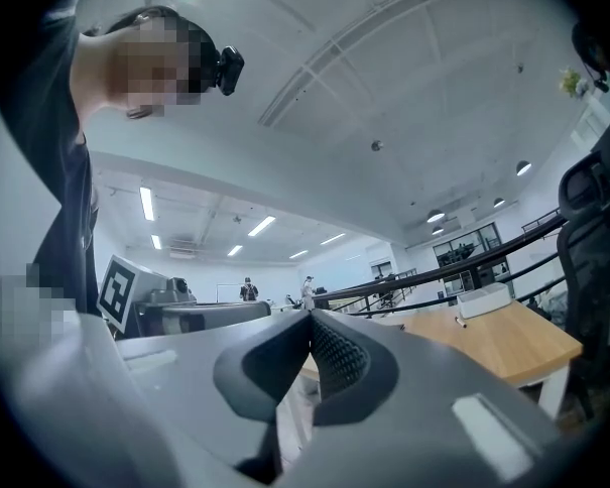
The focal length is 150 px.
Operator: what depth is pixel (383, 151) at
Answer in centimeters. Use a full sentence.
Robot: From the lens, pixel (383, 151) is about 284.1 cm away.
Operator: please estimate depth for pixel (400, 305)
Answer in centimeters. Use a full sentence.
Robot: The z-distance from the camera to pixel (400, 305) is 374.8 cm.
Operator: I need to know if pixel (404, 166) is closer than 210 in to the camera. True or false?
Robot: True
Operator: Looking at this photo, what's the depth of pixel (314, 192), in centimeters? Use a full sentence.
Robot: From the viewpoint of this photo, pixel (314, 192) is 229.2 cm away.
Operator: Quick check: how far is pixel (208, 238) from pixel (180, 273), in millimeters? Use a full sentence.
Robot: distance from pixel (208, 238) to pixel (180, 273) is roughly 1719 mm
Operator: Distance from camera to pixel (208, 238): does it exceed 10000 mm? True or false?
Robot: False
